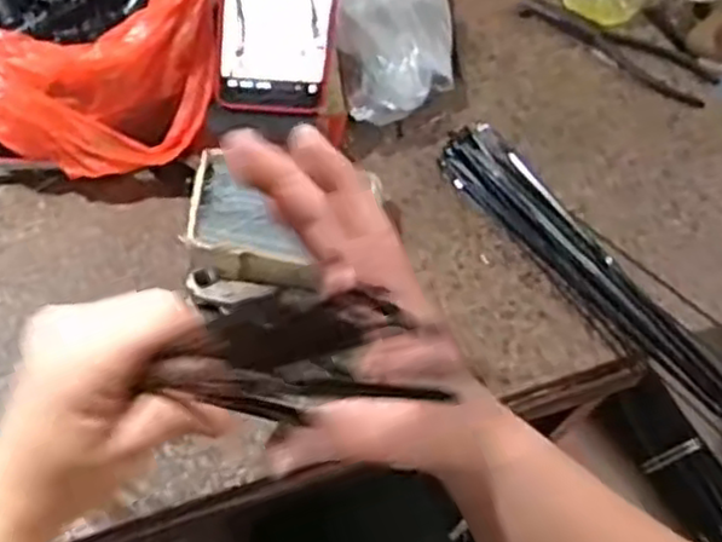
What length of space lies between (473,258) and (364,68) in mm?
160

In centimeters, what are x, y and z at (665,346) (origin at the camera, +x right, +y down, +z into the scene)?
(20.1, 5.2, 59.8)

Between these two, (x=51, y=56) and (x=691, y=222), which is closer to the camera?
(x=51, y=56)

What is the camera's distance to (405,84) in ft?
2.04

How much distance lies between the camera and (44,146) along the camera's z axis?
52.3 centimetres

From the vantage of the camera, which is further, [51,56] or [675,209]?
[675,209]

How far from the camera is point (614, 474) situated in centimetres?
137.2

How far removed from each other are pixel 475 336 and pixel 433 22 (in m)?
0.27

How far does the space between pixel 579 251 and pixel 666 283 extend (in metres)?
0.07

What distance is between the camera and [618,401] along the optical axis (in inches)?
53.63

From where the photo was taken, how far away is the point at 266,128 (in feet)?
1.93

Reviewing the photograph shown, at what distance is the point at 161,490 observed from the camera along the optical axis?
1.553 feet

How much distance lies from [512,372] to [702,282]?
0.18 m

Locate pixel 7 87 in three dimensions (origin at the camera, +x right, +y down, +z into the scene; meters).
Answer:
(-0.232, -0.120, 0.499)

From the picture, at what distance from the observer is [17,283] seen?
0.52 meters

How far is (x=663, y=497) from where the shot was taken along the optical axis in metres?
1.38

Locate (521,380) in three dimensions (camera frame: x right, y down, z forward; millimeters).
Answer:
(102, 74, 568)

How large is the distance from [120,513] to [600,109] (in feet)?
1.71

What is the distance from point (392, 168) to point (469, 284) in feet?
0.37

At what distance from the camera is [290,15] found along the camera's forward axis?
54.5cm
